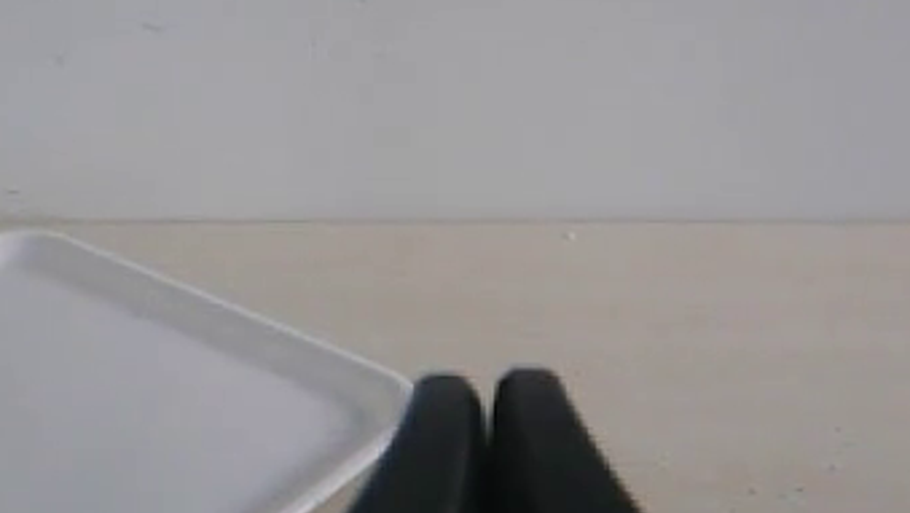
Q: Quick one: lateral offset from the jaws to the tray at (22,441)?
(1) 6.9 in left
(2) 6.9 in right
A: 1
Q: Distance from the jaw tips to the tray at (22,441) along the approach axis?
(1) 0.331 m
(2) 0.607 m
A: 1
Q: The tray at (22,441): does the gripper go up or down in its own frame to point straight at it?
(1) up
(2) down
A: 2
